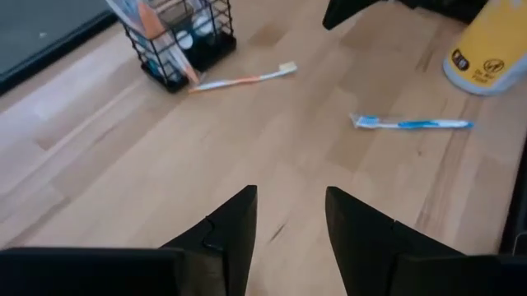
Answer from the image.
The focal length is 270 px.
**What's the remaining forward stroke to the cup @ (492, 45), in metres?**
0.314 metres

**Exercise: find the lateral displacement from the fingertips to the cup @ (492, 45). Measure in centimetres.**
right by 31.4 centimetres

